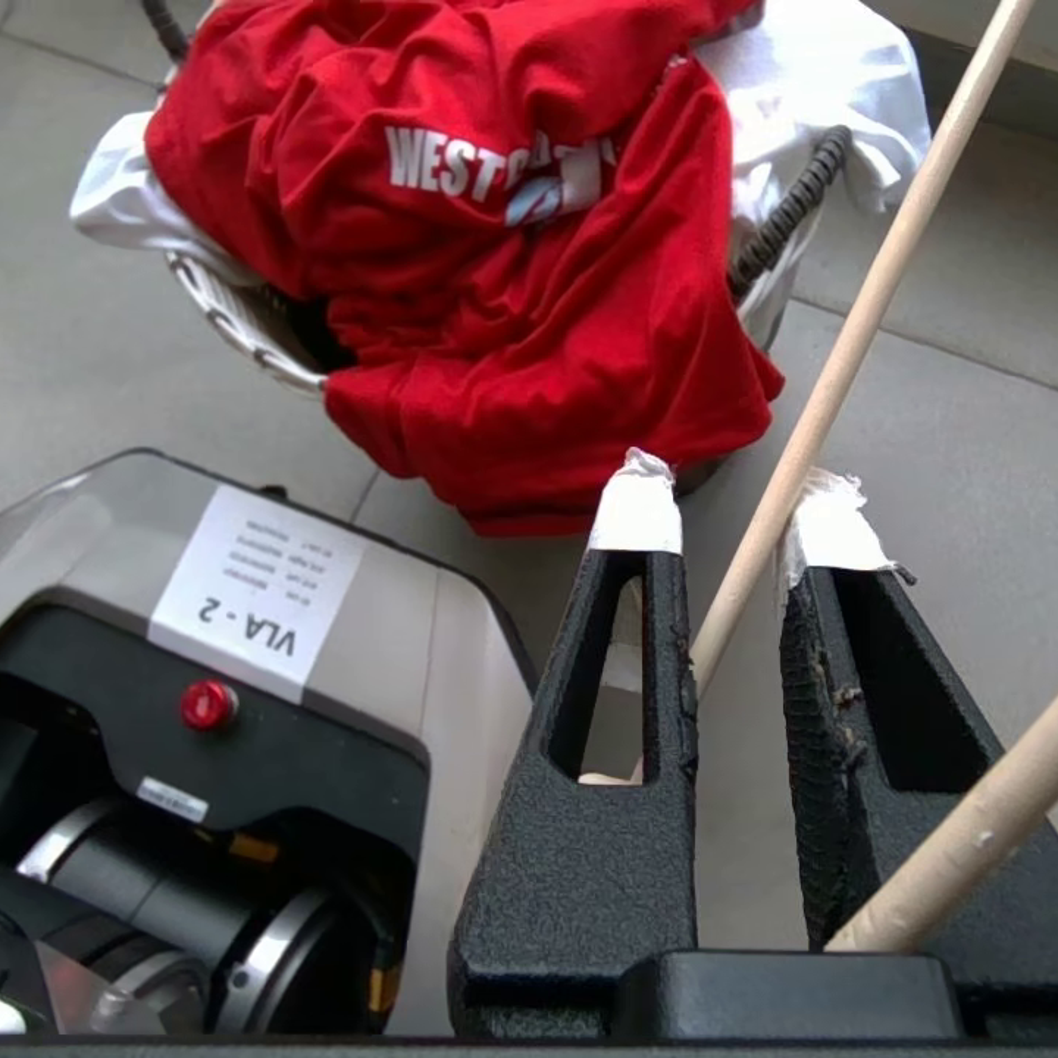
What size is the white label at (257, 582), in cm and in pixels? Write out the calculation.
Physical size ≈ 9.7 cm
Opposite edges: (220, 670), (290, 508)
Size in the image = sqrt((290 - 220)^2 + (670 - 508)^2) = 176 px
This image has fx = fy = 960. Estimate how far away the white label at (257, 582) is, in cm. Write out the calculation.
Distance = focal length * physical size / size in the image = 960 * 9.7 / 176 = 52.9 cm
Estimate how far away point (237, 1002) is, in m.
0.516
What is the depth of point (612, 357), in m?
0.444
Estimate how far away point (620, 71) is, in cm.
43.2
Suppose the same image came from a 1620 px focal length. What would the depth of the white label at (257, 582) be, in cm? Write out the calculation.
Distance = focal length * physical size / size in the image = 1620 * 9.7 / 176 = 89.3 cm
